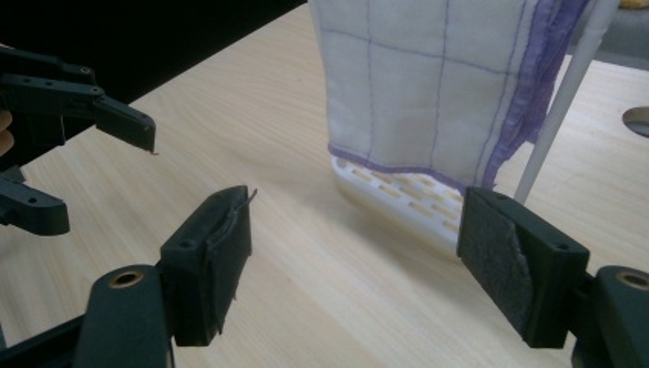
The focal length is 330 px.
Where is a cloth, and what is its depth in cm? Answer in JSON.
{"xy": [443, 65], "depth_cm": 16.5}
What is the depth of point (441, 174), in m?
0.218
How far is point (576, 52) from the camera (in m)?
0.138
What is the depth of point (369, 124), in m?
0.222
